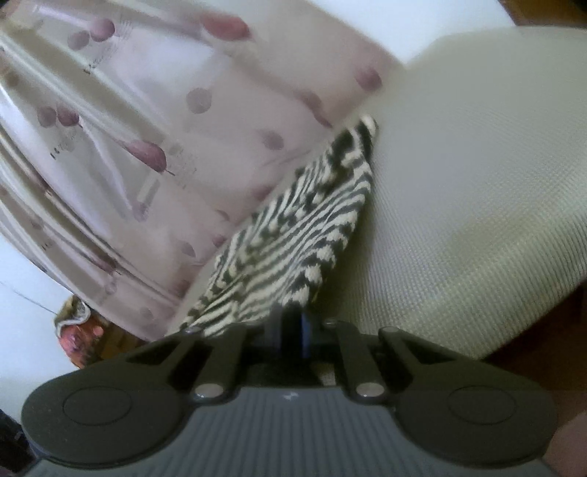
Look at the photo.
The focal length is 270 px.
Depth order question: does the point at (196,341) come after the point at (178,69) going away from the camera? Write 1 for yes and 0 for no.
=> 0
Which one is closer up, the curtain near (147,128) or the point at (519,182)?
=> the point at (519,182)
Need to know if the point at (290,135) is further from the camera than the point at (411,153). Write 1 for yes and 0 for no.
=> 1
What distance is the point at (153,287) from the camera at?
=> 102.5 cm
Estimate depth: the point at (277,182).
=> 78.1 cm
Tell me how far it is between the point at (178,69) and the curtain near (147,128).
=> 19.0 cm
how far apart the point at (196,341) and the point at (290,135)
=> 69.8 cm
